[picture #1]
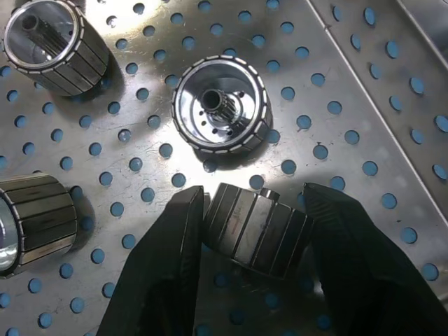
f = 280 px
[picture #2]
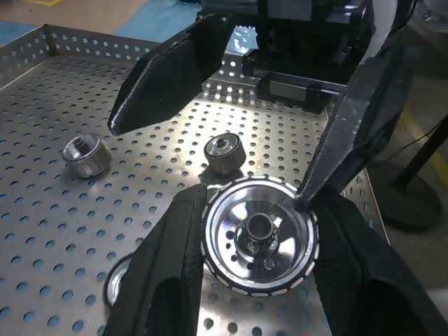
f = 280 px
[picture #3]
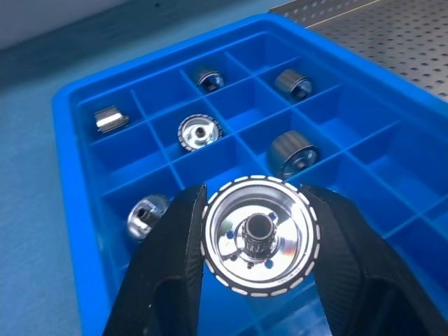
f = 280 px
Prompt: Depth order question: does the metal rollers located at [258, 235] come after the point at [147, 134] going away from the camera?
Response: no

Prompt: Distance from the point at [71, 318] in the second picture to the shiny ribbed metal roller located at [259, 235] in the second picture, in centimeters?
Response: 14.2

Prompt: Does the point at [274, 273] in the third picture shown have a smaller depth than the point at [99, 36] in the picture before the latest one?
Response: yes

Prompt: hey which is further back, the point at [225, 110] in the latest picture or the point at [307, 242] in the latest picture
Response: point at [225, 110] in the latest picture

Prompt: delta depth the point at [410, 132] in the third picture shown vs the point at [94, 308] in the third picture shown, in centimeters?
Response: 6.9

